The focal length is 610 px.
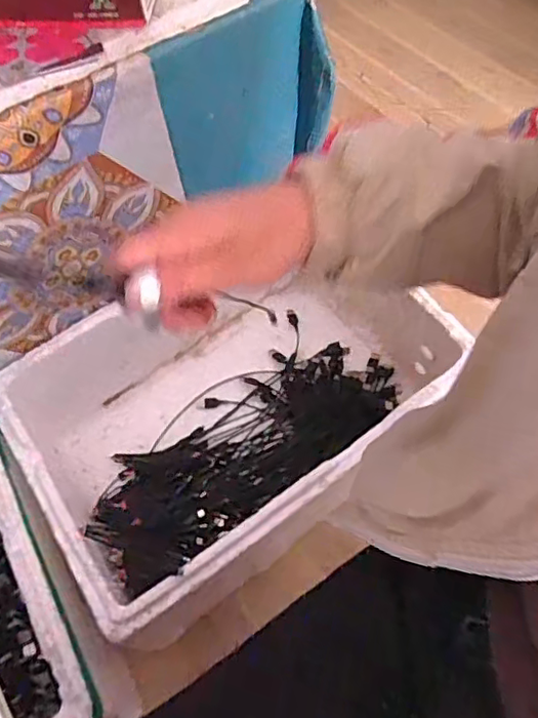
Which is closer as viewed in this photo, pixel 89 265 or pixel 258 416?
pixel 89 265

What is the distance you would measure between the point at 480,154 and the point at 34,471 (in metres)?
0.577

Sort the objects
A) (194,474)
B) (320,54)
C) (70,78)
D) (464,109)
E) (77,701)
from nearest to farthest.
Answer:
(70,78), (77,701), (320,54), (194,474), (464,109)

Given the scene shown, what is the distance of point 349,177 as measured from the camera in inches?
12.85

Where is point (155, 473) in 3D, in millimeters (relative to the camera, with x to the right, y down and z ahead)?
(-148, 144, 820)

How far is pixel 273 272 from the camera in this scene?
33.6 centimetres

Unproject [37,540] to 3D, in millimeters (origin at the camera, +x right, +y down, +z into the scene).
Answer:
(-246, 188, 681)

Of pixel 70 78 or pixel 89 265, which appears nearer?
pixel 70 78

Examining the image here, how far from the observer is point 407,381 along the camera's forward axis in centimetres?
92.2

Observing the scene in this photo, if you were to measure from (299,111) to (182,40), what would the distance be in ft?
0.608

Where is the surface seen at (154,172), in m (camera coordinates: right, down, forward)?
(-0.131, -0.213, 0.675)

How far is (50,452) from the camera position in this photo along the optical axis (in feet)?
2.926

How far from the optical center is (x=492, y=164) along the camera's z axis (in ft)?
1.094

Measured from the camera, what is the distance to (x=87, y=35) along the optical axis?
558 mm

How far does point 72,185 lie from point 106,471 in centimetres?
45.6

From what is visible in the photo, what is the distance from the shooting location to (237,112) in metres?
0.671

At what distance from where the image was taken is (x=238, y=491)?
774mm

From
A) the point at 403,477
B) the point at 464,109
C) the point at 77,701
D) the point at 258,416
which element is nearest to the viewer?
the point at 403,477

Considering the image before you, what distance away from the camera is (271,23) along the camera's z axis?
60.7 centimetres

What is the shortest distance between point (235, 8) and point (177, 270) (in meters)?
0.401

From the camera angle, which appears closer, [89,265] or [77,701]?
[77,701]

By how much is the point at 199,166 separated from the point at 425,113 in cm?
74.2

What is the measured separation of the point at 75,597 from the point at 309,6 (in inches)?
26.35
